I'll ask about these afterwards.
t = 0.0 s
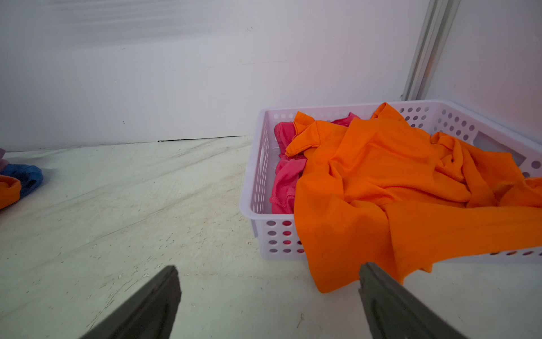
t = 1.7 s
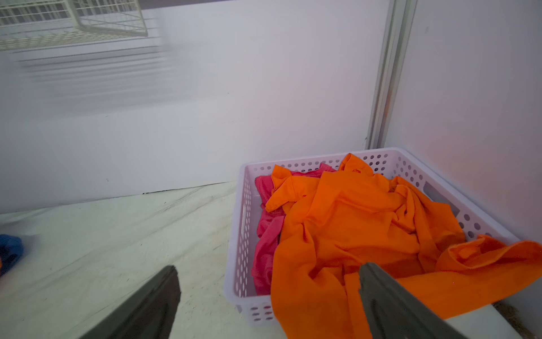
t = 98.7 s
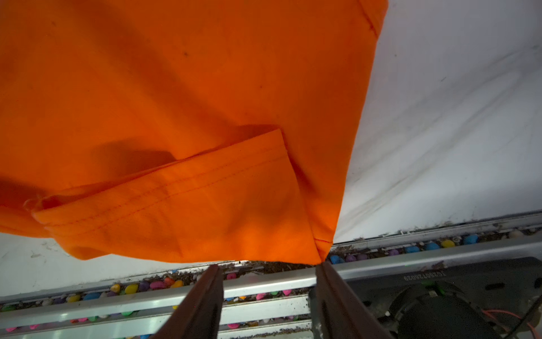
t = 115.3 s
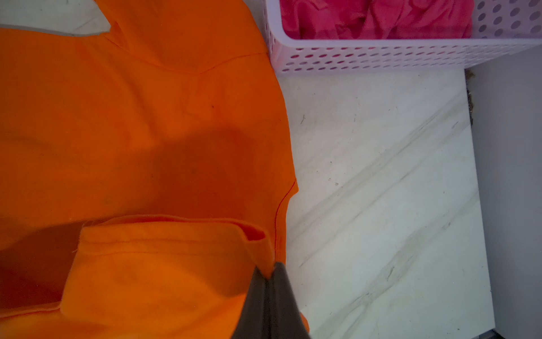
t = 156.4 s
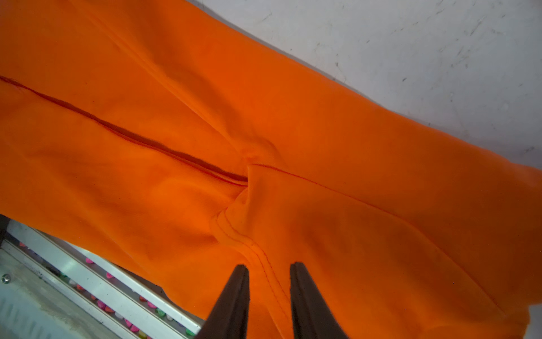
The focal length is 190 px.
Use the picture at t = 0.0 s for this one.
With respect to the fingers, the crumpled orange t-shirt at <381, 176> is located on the right.
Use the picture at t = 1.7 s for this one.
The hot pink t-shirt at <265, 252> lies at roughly 26.5 centimetres from the camera.
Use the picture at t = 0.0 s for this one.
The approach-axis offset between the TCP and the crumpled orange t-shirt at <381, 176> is 14.1 centimetres.
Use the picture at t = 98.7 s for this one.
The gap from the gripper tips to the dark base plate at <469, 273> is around 18.8 centimetres.
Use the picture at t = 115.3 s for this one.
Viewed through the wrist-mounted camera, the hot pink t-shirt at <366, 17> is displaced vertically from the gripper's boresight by 13.2 centimetres up.
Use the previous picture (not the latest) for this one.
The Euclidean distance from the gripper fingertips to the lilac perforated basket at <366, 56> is 21.7 centimetres.
